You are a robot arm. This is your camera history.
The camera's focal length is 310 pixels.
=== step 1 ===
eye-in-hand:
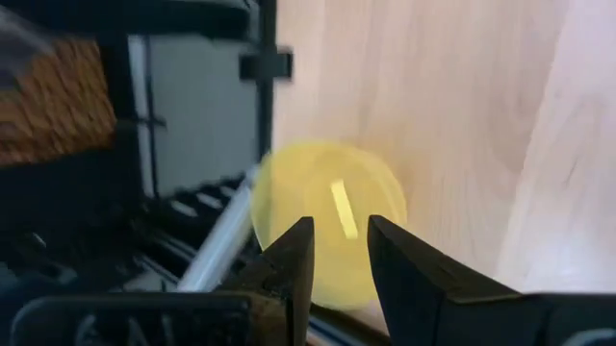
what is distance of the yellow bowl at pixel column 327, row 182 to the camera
9.8 inches, roughly.

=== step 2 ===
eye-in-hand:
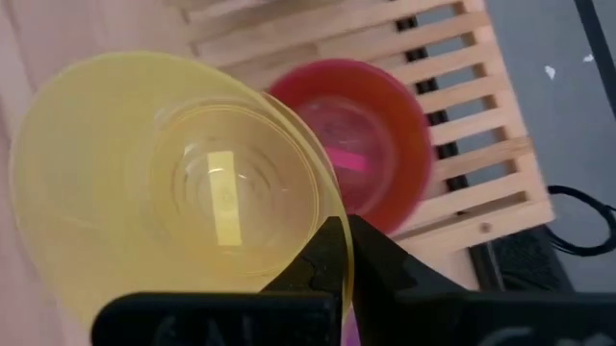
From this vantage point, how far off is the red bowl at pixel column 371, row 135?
Looks like 9.0 inches.

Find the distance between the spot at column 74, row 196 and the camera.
Depth: 5.0 inches.

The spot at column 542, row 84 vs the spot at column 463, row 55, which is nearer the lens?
The spot at column 463, row 55, it seems.

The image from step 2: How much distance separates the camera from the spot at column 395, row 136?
It's 8.6 inches away.

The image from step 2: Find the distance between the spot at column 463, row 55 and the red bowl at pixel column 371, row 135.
About 4.1 inches.

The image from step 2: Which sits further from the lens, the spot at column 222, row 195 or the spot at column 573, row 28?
The spot at column 573, row 28, it's more distant.

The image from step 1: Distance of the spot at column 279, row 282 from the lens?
Somewhere near 2.4 inches.

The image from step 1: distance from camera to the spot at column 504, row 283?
Roughly 7.4 inches from the viewpoint.

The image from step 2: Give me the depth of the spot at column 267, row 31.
About 9.7 inches from the camera.

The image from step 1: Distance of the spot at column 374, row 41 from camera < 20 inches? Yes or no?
yes

